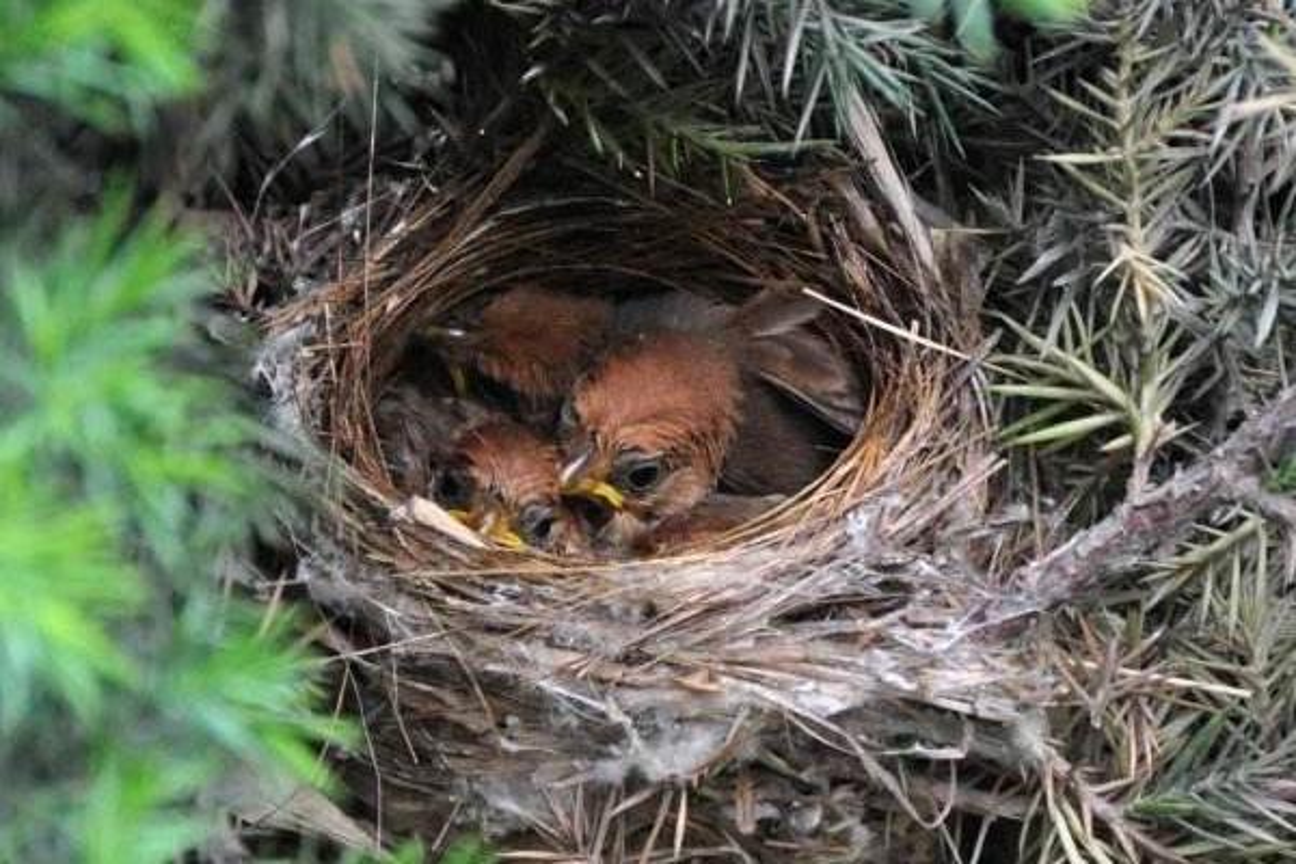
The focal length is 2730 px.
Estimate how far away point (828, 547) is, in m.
0.365
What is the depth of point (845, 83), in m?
0.348
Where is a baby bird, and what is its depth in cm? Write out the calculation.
Position in the image: (707, 411)
Edge pixels: (562, 471), (839, 355)
Size in pixels = √((839 - 562)² + (471 - 355)²) = 300 px
Physical size ≈ 4.5 cm
Depth = focal length × physical size / size in pixels = 2730 × 4.5 / 300 = 41.0 cm
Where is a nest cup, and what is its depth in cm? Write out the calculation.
Position in the image: (657, 631)
Edge pixels: (521, 845), (780, 171)
Size in pixels = √((780 - 521)² + (845 - 171)²) = 722 px
Physical size ≈ 9.4 cm
Depth = focal length × physical size / size in pixels = 2730 × 9.4 / 722 = 35.5 cm
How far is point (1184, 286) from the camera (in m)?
0.359
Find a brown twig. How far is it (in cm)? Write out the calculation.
Position in the image: (1158, 515)
Edge pixels: (990, 618), (1294, 428)
Size in pixels = √((1294 - 990)² + (618 - 428)²) = 358 px
Physical size ≈ 4.4 cm
Depth = focal length × physical size / size in pixels = 2730 × 4.4 / 358 = 33.6 cm
